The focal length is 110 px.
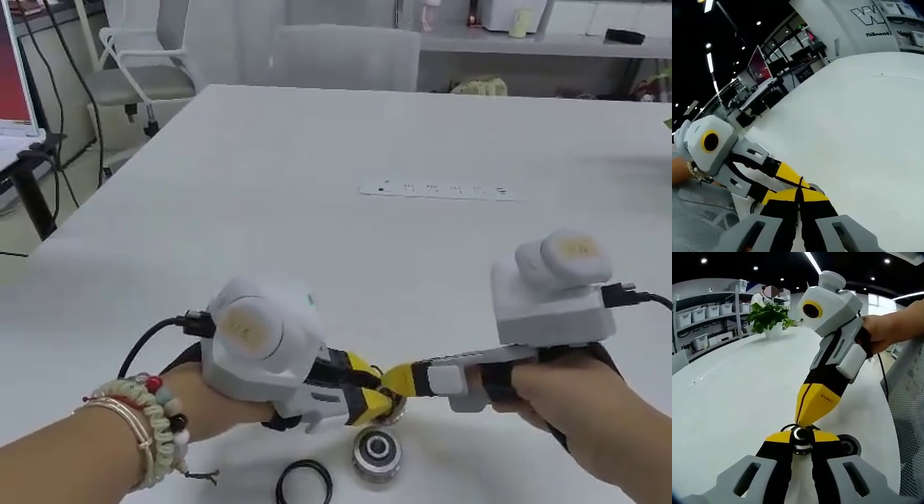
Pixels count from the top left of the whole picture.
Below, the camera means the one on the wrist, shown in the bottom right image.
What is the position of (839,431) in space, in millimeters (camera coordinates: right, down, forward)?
(58, 76, 135)

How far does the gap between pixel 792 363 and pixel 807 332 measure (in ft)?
2.581

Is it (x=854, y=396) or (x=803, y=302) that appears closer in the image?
(x=803, y=302)

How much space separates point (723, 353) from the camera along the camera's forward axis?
0.592m

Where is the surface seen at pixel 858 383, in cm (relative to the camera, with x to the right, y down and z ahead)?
(14.2, 1.3, 23.4)

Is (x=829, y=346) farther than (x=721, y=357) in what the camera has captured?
No

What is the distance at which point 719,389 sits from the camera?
246 millimetres

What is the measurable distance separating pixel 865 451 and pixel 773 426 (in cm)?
13.6

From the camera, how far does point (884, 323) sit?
4.15 inches

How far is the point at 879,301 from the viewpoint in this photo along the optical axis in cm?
341.0

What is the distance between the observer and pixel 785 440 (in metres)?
0.084

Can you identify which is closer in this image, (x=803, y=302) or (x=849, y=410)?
(x=803, y=302)

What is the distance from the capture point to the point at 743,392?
228 mm

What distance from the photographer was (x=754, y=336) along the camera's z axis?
1131mm

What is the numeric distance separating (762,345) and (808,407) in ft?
2.077

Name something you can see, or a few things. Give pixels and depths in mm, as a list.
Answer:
- small metal wheel (802,437): 119 mm

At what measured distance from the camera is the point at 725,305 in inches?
58.65

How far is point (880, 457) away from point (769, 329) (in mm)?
850
